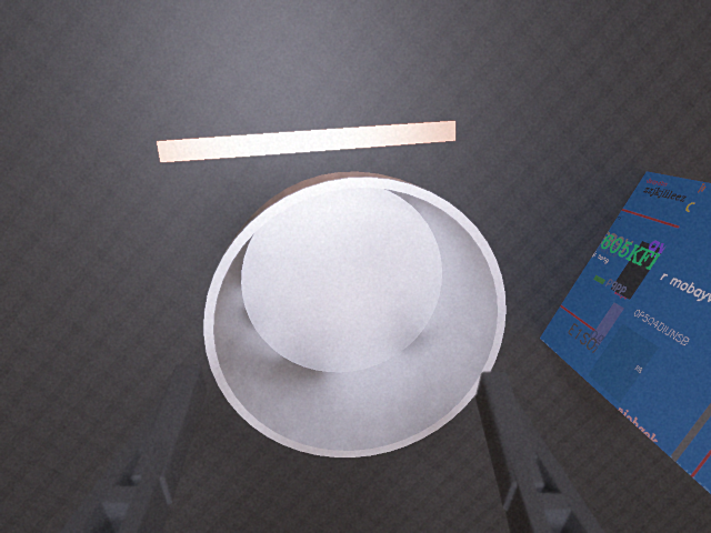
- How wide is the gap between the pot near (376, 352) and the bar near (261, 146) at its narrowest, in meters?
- 0.011 m
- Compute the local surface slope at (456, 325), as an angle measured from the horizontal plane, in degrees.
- 82°
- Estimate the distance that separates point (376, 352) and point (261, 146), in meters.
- 0.120 m
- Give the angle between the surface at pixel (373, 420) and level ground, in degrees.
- 86°
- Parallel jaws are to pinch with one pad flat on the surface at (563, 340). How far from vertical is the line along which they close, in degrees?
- 90°
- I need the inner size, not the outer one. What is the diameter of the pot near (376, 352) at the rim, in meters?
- 0.113 m
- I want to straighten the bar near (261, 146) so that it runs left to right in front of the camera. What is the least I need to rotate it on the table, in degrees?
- 3°
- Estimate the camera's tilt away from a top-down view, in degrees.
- 20°
